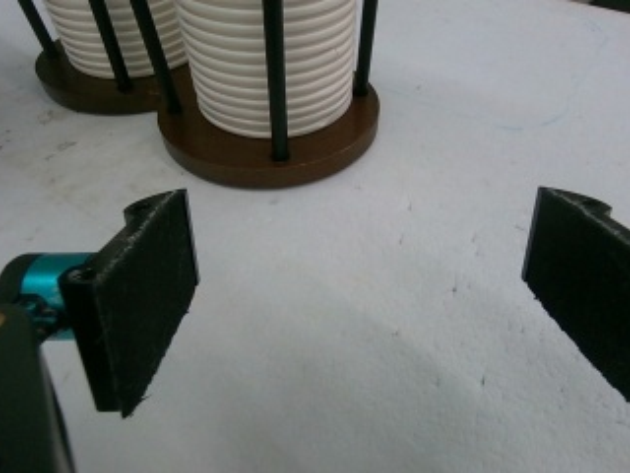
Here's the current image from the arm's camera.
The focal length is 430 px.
(1) Estimate depth: the spot at (605, 221). I need it in cm. No need to be exact.
Solution: The distance from the camera to the spot at (605, 221) is 8 cm.
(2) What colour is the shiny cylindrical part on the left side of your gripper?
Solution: It is teal blue.
(3) Would you say the holder seen at (254, 148) or the spot at (231, 270) is farther from the camera?
Solution: Of the holder seen at (254, 148) and the spot at (231, 270), the more remote from the camera is the holder seen at (254, 148).
(4) How much further away from here is the spot at (497, 144) than the spot at (268, 28)? I need it in cm. No need to be exact.
Solution: The camera's distance to the spot at (497, 144) is greater than its distance to the spot at (268, 28) by 6 cm.
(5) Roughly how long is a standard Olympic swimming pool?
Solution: 50 metres
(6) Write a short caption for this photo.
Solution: My open gripper hovers over a pale surface, with ribbed white items in a rack behind it.
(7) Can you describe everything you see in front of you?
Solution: I see my two dark gripper fingers held apart over a whitish surface with small marks and scuffs. Beyond them are two ribbed white columns standing on rounded brown bases, surrounded by dark upright rods. There is nothing between my fingers.
